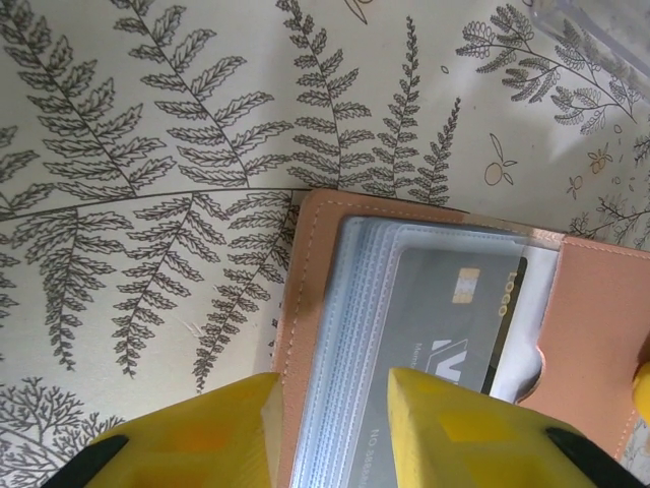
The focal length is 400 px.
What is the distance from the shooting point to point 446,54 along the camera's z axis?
11.4cm

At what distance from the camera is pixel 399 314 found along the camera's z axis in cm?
10.6

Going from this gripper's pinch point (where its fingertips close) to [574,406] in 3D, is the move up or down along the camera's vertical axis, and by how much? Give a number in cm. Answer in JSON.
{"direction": "down", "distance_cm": 3.1}

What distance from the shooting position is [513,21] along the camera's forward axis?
123 mm

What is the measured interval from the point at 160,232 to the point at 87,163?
0.78 inches

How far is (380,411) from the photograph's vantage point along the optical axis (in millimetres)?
113

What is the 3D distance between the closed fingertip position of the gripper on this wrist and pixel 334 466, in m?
0.034

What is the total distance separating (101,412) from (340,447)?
6.3 cm

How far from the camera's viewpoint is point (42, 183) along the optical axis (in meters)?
0.076

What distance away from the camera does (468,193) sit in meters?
0.132

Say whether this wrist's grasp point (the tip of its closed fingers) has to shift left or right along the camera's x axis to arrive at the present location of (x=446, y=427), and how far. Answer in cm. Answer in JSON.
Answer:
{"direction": "right", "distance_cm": 1.9}

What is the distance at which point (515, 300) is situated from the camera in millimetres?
132

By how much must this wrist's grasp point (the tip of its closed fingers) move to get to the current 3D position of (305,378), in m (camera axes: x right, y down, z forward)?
(-0.008, 0.003, 0.015)

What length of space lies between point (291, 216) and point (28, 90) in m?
0.059

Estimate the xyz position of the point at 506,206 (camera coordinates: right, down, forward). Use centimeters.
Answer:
(6.5, -1.4, 14.3)

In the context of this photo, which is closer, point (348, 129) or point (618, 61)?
point (348, 129)

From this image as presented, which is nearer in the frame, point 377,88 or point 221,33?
point 221,33

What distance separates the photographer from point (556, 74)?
0.455 feet

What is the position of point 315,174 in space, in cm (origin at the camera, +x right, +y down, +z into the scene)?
(-0.3, -1.8, 10.3)

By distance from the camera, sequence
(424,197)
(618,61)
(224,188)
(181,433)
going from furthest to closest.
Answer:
(618,61)
(424,197)
(224,188)
(181,433)

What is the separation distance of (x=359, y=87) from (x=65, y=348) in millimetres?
93

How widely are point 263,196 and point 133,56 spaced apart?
40mm

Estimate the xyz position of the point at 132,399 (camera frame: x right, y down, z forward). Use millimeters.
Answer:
(-47, 37, 95)

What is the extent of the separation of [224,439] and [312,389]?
0.048 metres

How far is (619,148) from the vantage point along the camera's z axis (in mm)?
170

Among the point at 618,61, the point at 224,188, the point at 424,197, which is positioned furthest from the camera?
the point at 618,61
